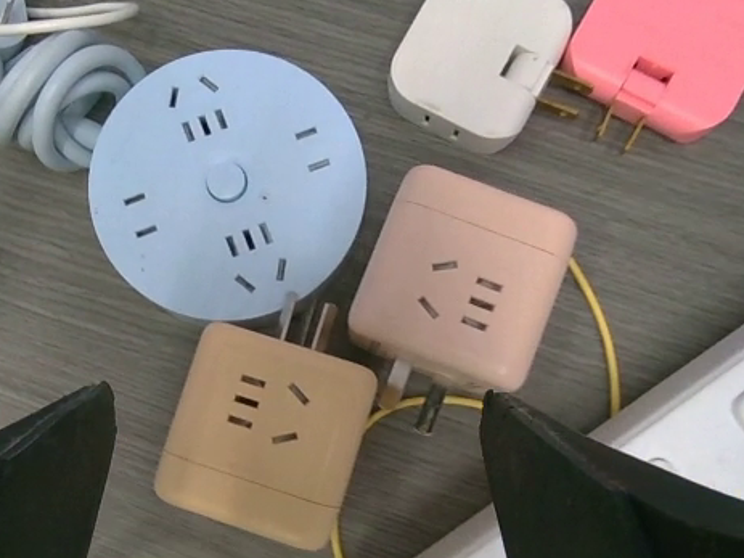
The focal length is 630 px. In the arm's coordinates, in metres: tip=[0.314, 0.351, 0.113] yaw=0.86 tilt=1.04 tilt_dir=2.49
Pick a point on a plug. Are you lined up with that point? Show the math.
Plug: at (265, 431)
Going straight down, the gripper lands at: (308, 415)
Error right in the picture ≈ -0.012 m
Error up in the picture ≈ -0.005 m
Picture right, in the arm's axes = (cos(yaw), sin(yaw)) = (cos(0.86), sin(0.86)) = (0.652, 0.758)
Picture up, in the arm's axes = (-sin(yaw), cos(yaw)) = (-0.758, 0.652)
Move = error right * picture right + error up * picture up = -0.012 * (0.652, 0.758) + (-0.005) * (-0.758, 0.652) = (-0.004, -0.012) m
Target = tip + move = (0.314, 0.351) + (-0.004, -0.012) = (0.310, 0.339) m
Length of the move = sqrt((-0.004)^2 + (-0.012)^2) = 0.013 m
Lined up (within 0.02 m)? 0.013 < 0.02, so yes
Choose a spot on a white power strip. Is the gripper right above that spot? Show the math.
White power strip: at (730, 422)
Going straight down, the gripper lands at: (308, 415)
Error right in the picture ≈ 0.134 m
Error up in the picture ≈ -0.001 m
Picture right, in the arm's axes = (cos(yaw), sin(yaw)) = (cos(0.86), sin(0.86)) = (0.652, 0.758)
Picture up, in the arm's axes = (-sin(yaw), cos(yaw)) = (-0.758, 0.652)
Move = error right * picture right + error up * picture up = 0.134 * (0.652, 0.758) + (-0.001) * (-0.758, 0.652) = (0.088, 0.101) m
Target = tip + move = (0.314, 0.351) + (0.088, 0.101) = (0.402, 0.452) m
Length of the move = sqrt(0.088^2 + 0.101^2) = 0.134 m
Lined up (within 0.02 m)? 0.134 >= 0.02, so no
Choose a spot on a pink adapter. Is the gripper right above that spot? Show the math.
Pink adapter: at (669, 44)
Going straight down, the gripper lands at: (308, 415)
Error right in the picture ≈ 0.132 m
Error up in the picture ≈ 0.140 m
Picture right, in the arm's axes = (cos(yaw), sin(yaw)) = (cos(0.86), sin(0.86)) = (0.652, 0.758)
Picture up, in the arm's axes = (-sin(yaw), cos(yaw)) = (-0.758, 0.652)
Move = error right * picture right + error up * picture up = 0.132 * (0.652, 0.758) + 0.140 * (-0.758, 0.652) = (-0.020, 0.191) m
Target = tip + move = (0.314, 0.351) + (-0.020, 0.191) = (0.294, 0.542) m
Length of the move = sqrt((-0.020)^2 + 0.191^2) = 0.192 m
Lined up (within 0.02 m)? 0.192 >= 0.02, so no
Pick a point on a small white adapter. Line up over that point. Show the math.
Small white adapter: at (481, 52)
Going straight down, the gripper lands at: (308, 415)
Error right in the picture ≈ 0.063 m
Error up in the picture ≈ 0.139 m
Picture right, in the arm's axes = (cos(yaw), sin(yaw)) = (cos(0.86), sin(0.86)) = (0.652, 0.758)
Picture up, in the arm's axes = (-sin(yaw), cos(yaw)) = (-0.758, 0.652)
Move = error right * picture right + error up * picture up = 0.063 * (0.652, 0.758) + 0.139 * (-0.758, 0.652) = (-0.064, 0.138) m
Target = tip + move = (0.314, 0.351) + (-0.064, 0.138) = (0.250, 0.489) m
Length of the move = sqrt((-0.064)^2 + 0.138^2) = 0.152 m
Lined up before the move (within 0.02 m)? 0.152 >= 0.02, so no
